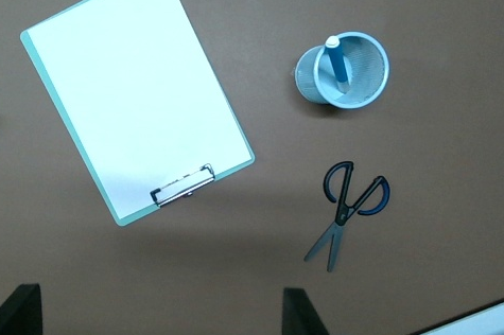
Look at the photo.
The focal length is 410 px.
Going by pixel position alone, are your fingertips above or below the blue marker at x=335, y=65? below
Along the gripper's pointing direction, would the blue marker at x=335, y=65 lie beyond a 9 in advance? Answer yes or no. yes
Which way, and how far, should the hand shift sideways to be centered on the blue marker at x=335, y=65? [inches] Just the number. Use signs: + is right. 7.5
